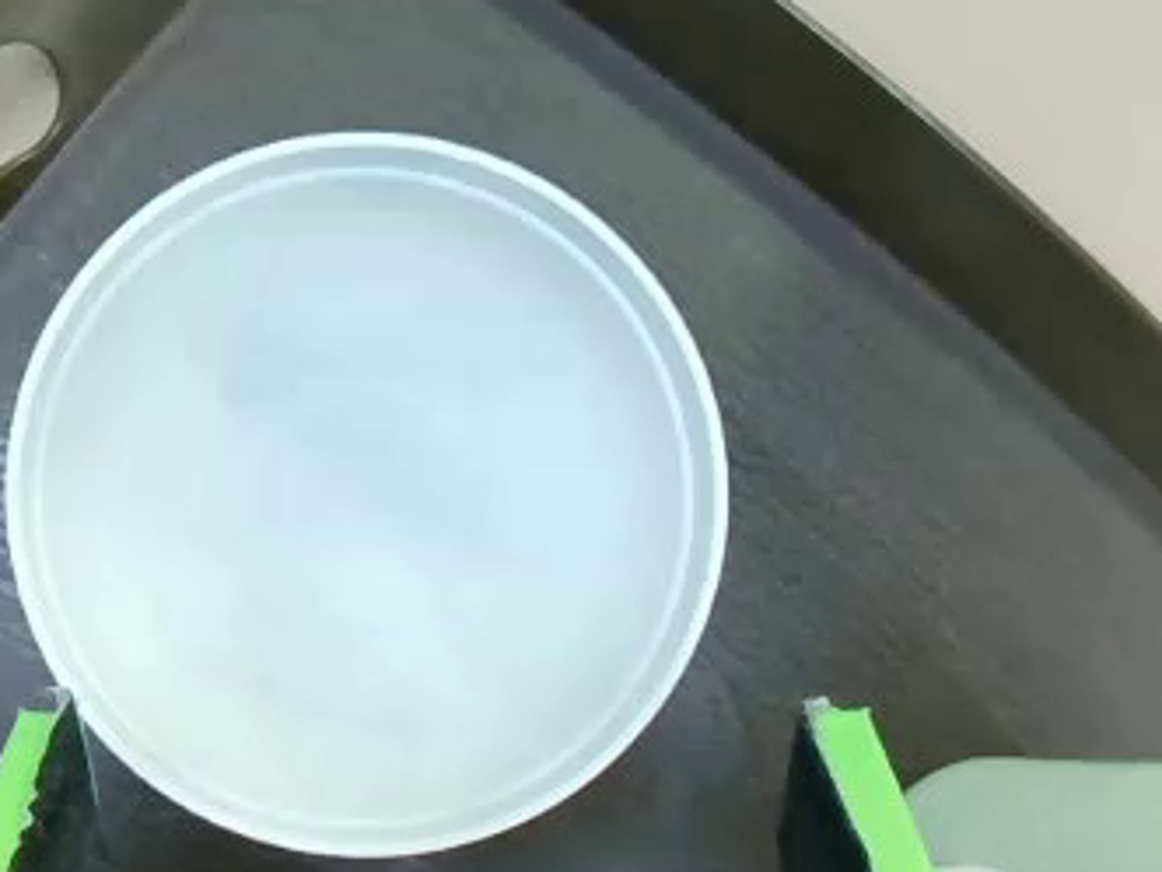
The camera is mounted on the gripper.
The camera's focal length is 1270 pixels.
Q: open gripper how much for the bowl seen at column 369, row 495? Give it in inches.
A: 4.5
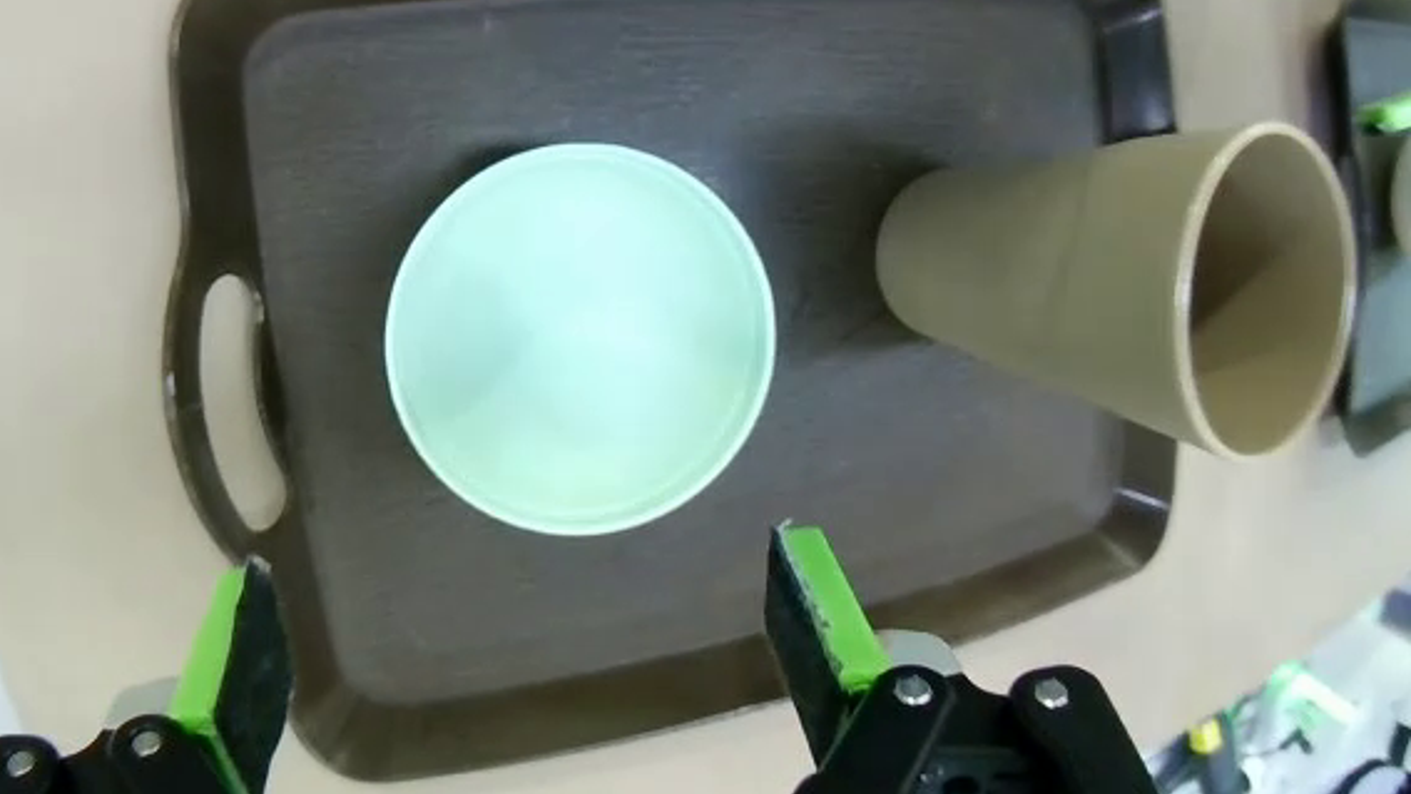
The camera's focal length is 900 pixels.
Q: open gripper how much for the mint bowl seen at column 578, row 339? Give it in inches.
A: 4.5
